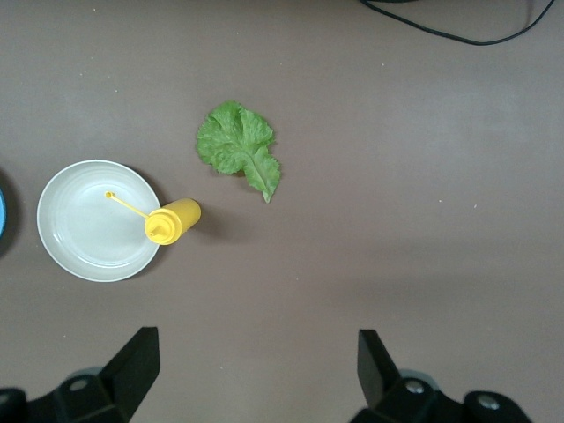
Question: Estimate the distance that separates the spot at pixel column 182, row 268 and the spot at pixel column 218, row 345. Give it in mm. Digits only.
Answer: 156

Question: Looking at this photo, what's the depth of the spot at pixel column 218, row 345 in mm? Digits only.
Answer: 609

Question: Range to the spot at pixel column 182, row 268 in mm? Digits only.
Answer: 586

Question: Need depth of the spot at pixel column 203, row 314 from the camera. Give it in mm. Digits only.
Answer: 599

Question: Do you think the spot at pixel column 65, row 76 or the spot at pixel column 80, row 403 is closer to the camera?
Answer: spot at pixel column 80, row 403

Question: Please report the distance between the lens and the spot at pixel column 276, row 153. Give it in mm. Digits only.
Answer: 569

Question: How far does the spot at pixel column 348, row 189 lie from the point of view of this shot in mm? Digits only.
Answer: 582

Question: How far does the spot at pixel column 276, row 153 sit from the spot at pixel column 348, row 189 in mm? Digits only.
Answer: 137

